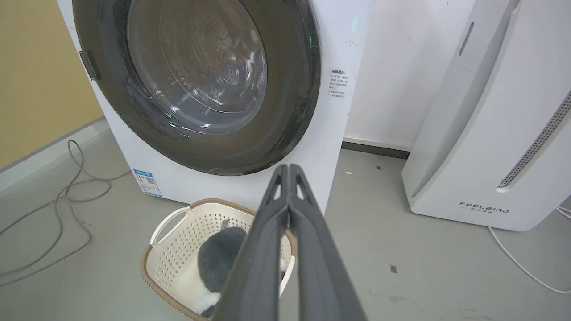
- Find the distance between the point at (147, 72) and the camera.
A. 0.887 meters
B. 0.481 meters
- B.
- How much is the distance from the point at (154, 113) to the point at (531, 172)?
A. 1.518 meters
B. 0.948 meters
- B.
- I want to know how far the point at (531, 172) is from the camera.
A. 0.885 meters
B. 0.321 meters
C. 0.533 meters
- C.
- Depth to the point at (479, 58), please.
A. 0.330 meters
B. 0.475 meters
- B.
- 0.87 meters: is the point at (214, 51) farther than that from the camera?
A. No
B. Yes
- A.
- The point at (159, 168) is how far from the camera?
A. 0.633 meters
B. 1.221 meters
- A.
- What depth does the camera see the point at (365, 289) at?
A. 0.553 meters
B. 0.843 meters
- A.
